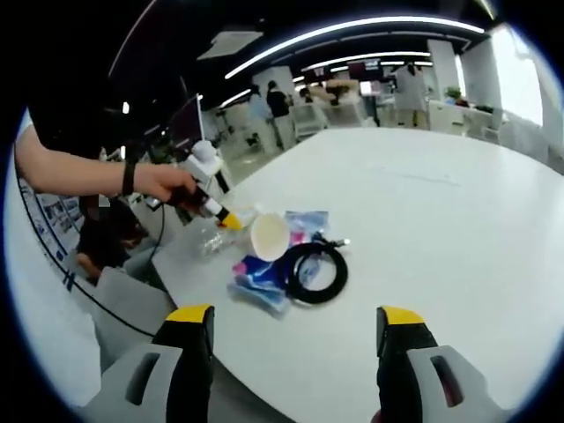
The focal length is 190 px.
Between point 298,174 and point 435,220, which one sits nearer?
point 435,220

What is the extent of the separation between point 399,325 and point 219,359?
250mm

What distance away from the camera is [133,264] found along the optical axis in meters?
0.940

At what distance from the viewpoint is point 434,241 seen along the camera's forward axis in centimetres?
25.1

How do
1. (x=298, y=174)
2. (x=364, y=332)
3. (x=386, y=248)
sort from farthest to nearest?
(x=298, y=174) > (x=386, y=248) > (x=364, y=332)

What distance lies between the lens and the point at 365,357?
0.532 ft

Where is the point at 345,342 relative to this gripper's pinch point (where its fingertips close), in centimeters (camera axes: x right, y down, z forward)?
(5.8, 9.5, 5.9)

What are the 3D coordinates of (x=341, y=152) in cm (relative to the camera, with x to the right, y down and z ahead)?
(20.3, -26.5, 68.1)

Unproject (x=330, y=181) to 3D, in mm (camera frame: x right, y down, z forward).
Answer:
(115, -112, 517)

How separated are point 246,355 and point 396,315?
0.704 feet

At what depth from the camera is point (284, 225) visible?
0.941 feet

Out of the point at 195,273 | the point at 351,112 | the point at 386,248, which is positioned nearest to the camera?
the point at 386,248

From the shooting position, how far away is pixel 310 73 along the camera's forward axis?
2700mm

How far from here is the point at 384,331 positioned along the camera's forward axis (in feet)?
0.239

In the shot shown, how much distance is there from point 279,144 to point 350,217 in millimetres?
3836

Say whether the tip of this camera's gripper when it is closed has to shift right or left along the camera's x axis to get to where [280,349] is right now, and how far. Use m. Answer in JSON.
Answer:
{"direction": "left", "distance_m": 0.023}

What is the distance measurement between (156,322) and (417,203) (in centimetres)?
57.7

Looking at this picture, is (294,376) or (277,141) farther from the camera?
(277,141)

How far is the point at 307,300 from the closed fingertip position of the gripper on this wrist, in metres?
0.126

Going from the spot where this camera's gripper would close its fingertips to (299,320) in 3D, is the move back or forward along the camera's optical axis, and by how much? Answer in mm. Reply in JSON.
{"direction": "forward", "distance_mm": 103}

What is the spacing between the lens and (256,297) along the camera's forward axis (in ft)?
0.917

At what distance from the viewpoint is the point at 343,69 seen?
2.456m

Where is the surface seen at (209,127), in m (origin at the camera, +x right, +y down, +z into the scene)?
(-2.175, -2.516, 4.264)

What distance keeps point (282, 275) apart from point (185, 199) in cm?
23.8

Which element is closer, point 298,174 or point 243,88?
point 298,174

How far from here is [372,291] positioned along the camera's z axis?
0.232 metres

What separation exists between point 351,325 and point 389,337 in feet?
0.530
